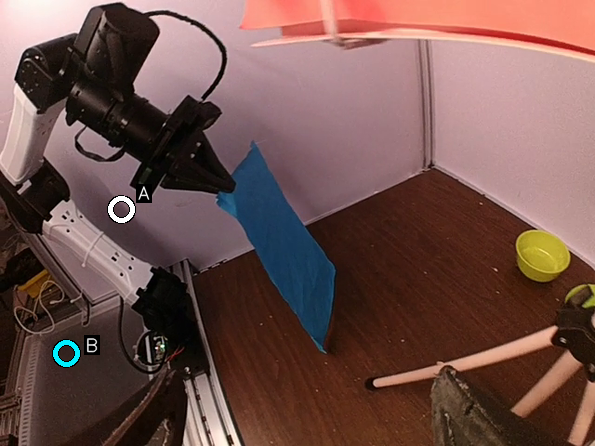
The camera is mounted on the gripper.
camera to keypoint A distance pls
595 millimeters

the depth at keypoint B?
535 millimeters

